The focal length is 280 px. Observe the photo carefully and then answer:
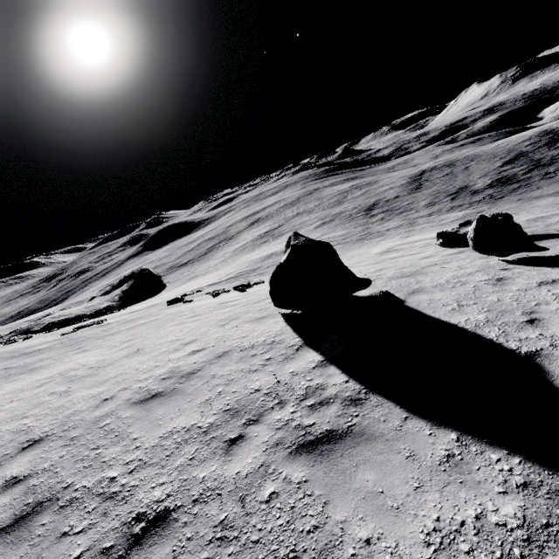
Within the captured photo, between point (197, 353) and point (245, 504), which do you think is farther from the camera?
point (197, 353)

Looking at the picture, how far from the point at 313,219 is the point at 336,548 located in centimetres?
5083

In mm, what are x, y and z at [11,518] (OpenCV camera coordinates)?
(-3842, 3429, 4012)

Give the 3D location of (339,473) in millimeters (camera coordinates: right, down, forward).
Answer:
(730, 2372, 3412)

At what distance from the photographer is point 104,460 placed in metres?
4.66

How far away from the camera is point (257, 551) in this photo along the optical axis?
9.39 feet

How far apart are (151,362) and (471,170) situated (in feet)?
167

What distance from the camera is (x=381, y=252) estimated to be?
19.5m

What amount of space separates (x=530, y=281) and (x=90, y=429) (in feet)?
35.0

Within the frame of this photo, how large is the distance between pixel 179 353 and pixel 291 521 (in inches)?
239

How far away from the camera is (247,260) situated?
3628cm

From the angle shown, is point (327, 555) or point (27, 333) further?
point (27, 333)

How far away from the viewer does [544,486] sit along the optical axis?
278 centimetres

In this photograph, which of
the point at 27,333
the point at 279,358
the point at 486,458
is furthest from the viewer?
the point at 27,333

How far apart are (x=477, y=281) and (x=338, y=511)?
7371 mm

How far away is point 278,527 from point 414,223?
30.9 metres

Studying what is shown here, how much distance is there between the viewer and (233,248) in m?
60.2

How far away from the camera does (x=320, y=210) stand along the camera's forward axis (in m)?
56.4

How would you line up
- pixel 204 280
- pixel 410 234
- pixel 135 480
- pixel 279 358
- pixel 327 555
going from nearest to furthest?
pixel 327 555
pixel 135 480
pixel 279 358
pixel 410 234
pixel 204 280

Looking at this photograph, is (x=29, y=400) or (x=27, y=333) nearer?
(x=29, y=400)

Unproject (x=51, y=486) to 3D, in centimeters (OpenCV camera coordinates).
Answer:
(-360, 327, 440)

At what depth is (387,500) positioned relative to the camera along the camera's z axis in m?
3.01

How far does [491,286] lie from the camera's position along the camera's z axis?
7.30 meters
